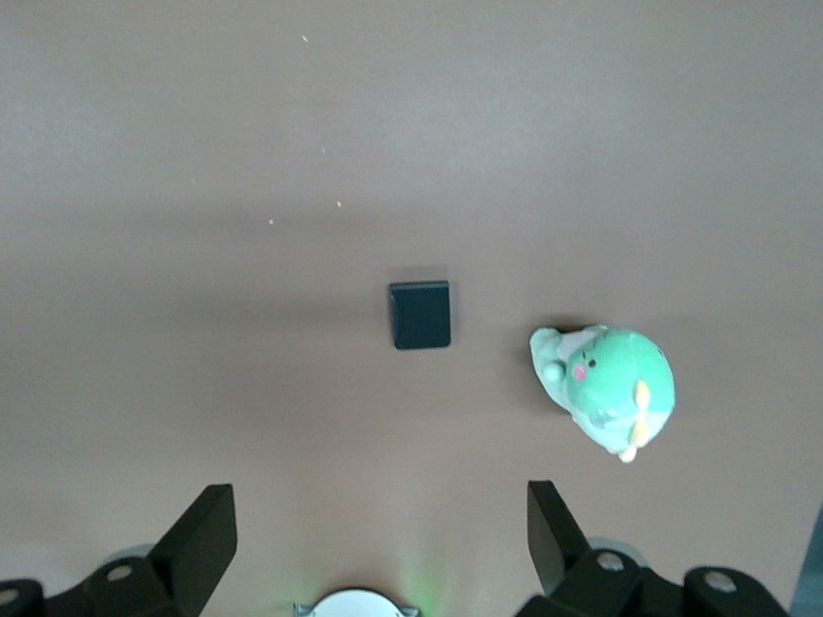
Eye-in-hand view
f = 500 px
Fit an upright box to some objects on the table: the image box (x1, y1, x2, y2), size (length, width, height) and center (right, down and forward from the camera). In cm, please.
- green plush toy: [530, 325, 675, 463], [11.2, 9.2, 18.3], [20.1, 6.2, 54.8] cm

